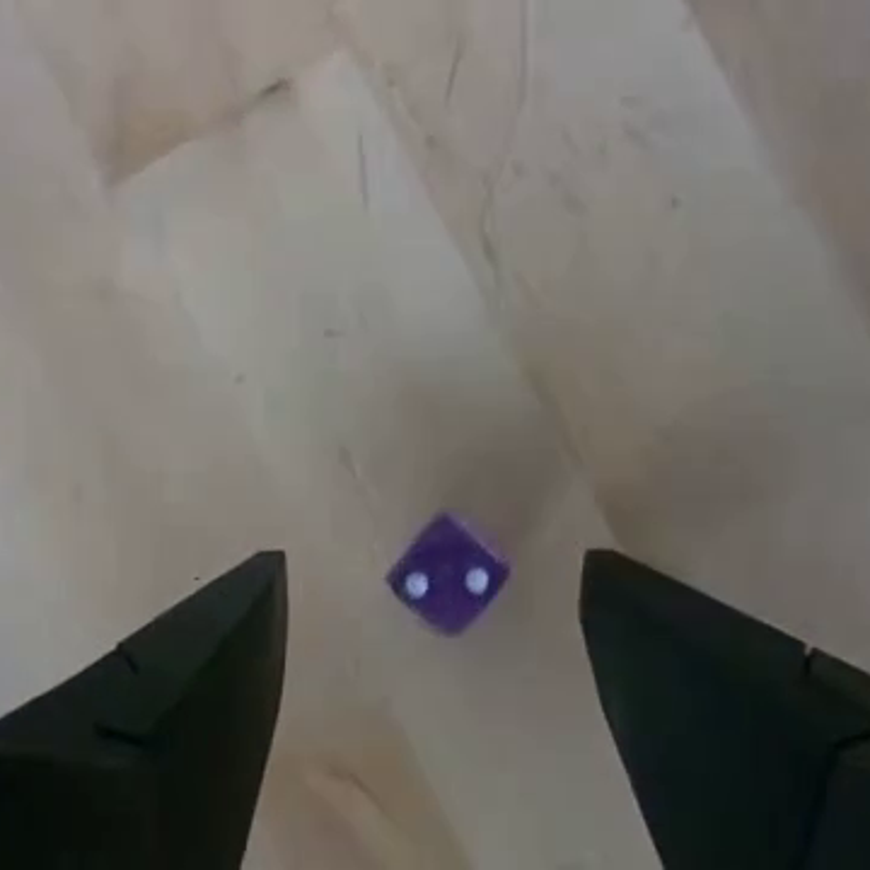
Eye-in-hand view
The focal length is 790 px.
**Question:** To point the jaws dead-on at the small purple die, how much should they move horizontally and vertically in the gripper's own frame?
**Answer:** right by 0.1 cm, up by 0.4 cm

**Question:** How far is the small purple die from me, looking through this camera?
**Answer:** approx. 10.4 cm

